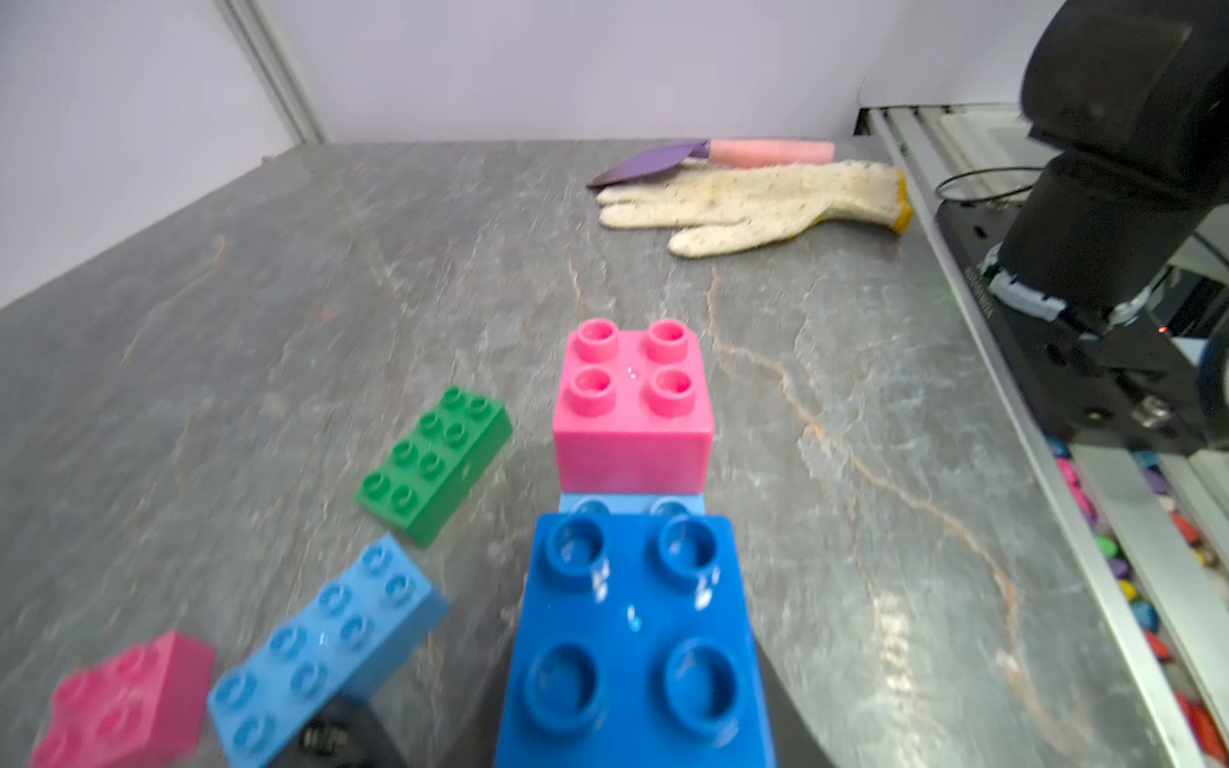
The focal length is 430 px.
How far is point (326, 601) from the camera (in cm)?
15.1
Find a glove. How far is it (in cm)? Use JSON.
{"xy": [740, 209], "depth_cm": 33.1}
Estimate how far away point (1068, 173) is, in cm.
18.9
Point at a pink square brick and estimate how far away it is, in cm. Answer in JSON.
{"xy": [130, 705], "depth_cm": 13.5}
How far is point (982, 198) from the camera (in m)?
0.32
